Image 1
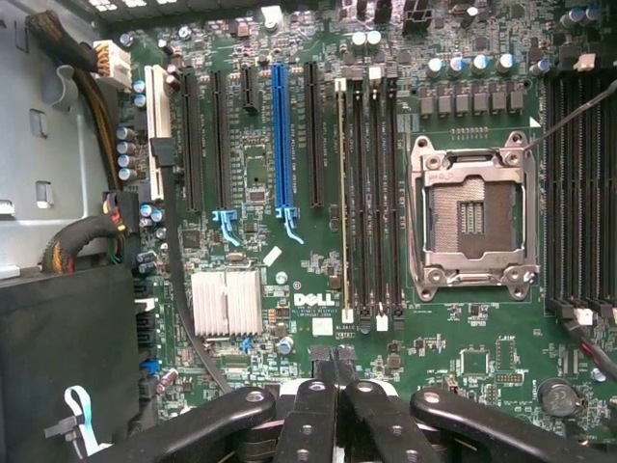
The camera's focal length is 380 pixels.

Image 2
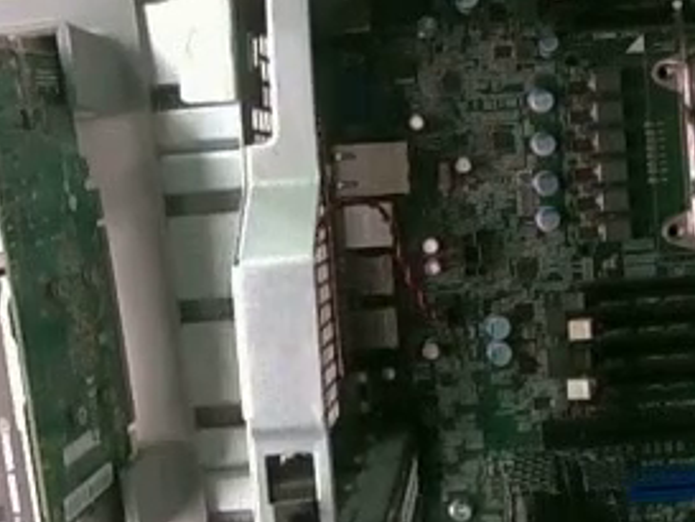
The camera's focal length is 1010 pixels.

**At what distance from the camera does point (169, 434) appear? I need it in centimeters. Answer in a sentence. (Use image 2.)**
Point (169, 434) sits 38.6 centimeters from the camera.

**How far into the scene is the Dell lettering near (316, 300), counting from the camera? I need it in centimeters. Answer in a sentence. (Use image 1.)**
Relative to the camera, the Dell lettering near (316, 300) sits at a depth of 25.2 centimeters.

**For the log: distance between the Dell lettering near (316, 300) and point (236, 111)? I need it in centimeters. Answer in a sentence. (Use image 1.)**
The straight-line distance between the Dell lettering near (316, 300) and point (236, 111) is 13.6 centimeters.

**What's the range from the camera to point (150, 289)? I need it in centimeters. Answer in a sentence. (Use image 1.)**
The distance from the camera to point (150, 289) is 26.4 centimeters.

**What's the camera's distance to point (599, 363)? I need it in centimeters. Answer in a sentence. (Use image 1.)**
Point (599, 363) appears at a camera distance of 19.9 centimeters.

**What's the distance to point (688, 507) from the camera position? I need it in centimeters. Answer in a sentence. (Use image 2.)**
By my estimate, point (688, 507) is 34.9 centimeters from the camera.

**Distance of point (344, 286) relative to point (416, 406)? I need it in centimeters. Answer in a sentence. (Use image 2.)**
Measured point to point, point (416, 406) and point (344, 286) are 5.2 centimeters apart.

